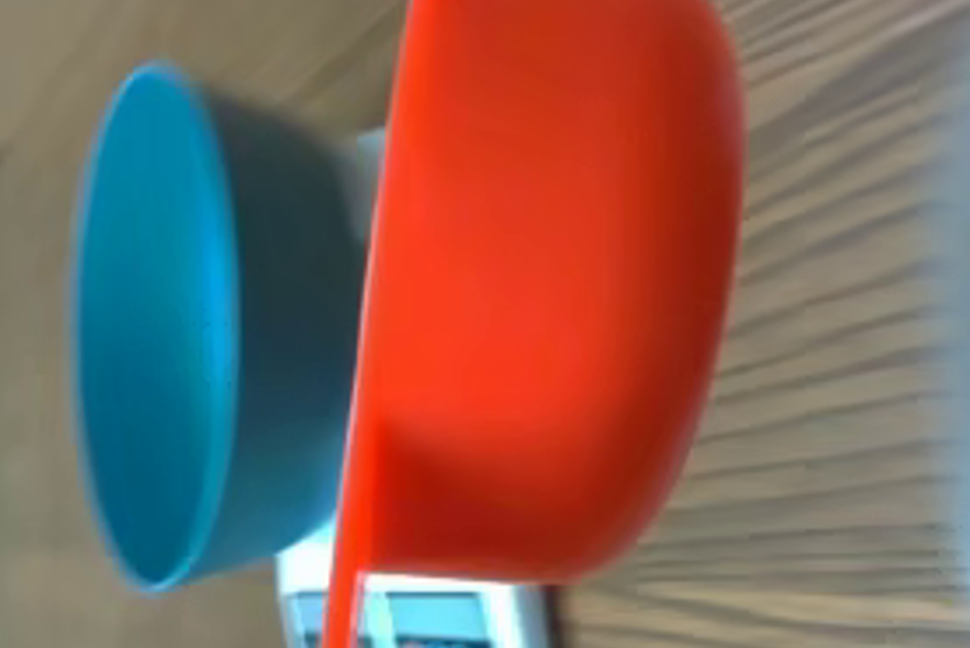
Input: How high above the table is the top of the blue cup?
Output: 11 cm
